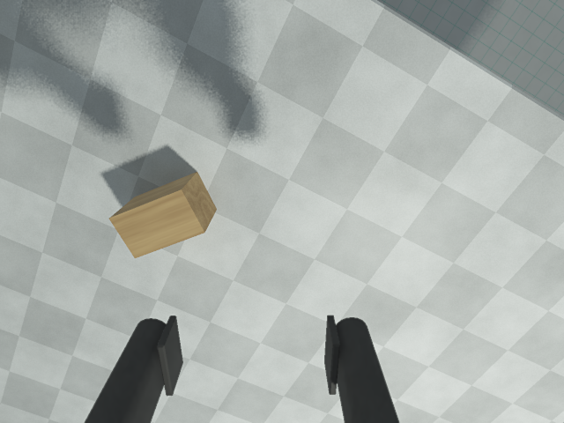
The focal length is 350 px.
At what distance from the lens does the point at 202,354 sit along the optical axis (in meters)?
0.296

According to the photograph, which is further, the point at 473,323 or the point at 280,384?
the point at 280,384

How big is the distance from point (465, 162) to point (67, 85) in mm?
257

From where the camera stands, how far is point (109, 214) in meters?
0.247

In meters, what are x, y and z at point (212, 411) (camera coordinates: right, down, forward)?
(-0.065, 0.187, 0.323)

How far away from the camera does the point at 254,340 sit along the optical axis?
289mm

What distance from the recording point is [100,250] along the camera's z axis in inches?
10.19

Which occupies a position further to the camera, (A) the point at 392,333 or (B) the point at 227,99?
(A) the point at 392,333

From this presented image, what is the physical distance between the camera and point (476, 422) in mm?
320

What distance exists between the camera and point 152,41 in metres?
0.203

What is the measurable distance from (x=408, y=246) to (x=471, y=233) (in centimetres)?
4.5

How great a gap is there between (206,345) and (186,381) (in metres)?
0.047

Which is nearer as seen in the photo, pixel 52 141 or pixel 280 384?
pixel 52 141

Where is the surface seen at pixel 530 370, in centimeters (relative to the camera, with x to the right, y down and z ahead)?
(21.1, 13.5, 29.4)

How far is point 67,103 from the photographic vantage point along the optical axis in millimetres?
218

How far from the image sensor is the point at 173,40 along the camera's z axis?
0.664 feet
